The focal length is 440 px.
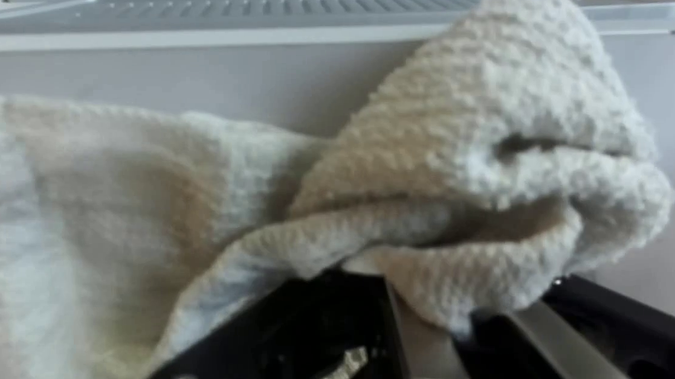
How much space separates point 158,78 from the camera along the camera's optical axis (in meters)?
0.096

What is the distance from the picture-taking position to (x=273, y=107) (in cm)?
10.2

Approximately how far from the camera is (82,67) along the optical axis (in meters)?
0.093

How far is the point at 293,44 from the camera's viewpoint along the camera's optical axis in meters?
0.096

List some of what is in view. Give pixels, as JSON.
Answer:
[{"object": "towel", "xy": [500, 148]}]

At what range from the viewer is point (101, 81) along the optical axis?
95mm

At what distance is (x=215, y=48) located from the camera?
0.309 feet

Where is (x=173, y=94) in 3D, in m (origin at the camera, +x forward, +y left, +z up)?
(0.098, 0.037, 0.021)

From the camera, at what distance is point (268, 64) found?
0.318 ft

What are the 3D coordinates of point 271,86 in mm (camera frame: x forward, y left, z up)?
(99, 15, 23)

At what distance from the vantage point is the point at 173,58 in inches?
3.71
